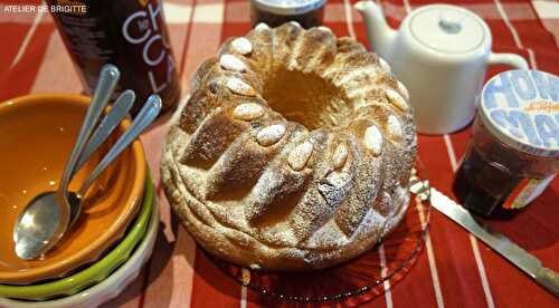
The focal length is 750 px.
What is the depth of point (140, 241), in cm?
58.2
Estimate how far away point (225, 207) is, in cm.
57.3
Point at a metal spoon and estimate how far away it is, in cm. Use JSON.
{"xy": [56, 203], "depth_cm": 60.5}
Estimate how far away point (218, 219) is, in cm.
57.3
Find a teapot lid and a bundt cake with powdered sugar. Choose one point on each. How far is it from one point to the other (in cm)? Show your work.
Teapot lid: pixel (448, 29), depth ≈ 68.7 cm
Bundt cake with powdered sugar: pixel (291, 150), depth ≈ 56.5 cm
Gap in the image plane ≈ 18.3 cm
Depth gap = 68.7 − 56.5 = 12.2 cm
Distance = √(gap in the image plane² + depth gap²) = √(18.3² + 12.2²) = 22.0 cm
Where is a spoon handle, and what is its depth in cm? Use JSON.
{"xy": [91, 119], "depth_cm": 59.3}
